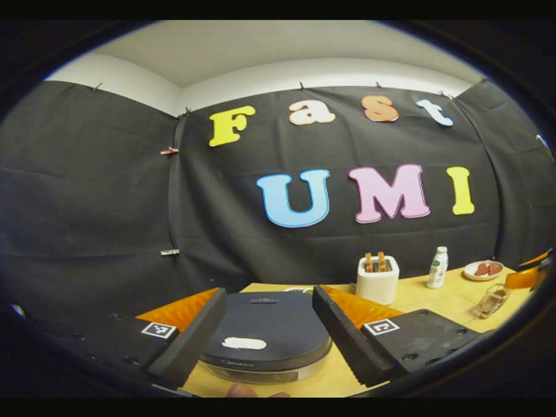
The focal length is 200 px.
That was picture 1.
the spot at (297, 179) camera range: 35.4 inches.
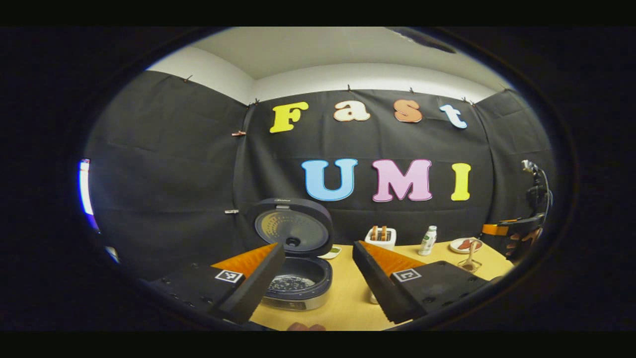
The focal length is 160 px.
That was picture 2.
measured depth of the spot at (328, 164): 38.0 inches.
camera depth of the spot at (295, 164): 39.4 inches.
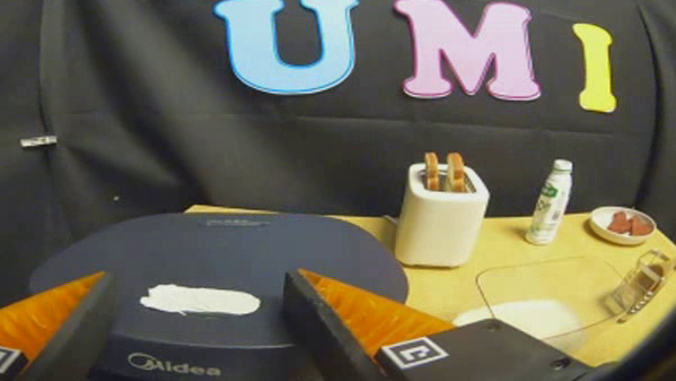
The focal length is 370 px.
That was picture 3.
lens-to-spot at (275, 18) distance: 29.1 inches.
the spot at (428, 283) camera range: 22.9 inches.
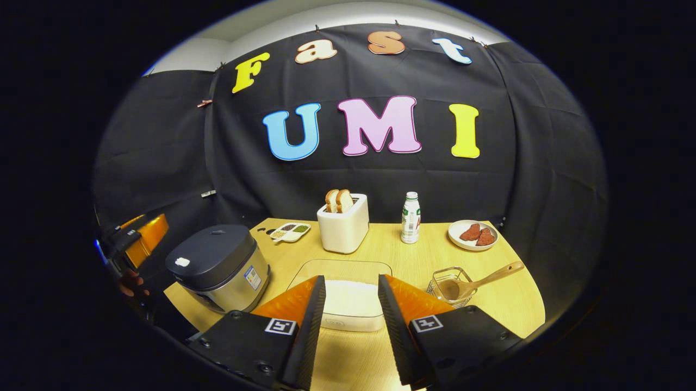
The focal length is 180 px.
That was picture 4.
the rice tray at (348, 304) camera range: 12.9 inches.
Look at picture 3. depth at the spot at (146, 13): 27.3 inches.
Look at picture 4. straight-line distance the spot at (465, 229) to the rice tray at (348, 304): 21.5 inches.
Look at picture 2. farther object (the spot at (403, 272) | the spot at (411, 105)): The spot at (411, 105).
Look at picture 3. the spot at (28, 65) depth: 25.1 inches.
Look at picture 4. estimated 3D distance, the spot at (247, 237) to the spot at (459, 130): 37.5 inches.
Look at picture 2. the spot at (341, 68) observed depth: 42.0 inches.
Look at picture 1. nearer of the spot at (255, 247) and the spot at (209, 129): The spot at (255, 247).
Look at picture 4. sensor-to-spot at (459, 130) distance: 25.8 inches.
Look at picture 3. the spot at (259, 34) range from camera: 29.3 inches.
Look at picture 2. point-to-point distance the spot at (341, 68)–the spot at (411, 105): 29.1 inches.
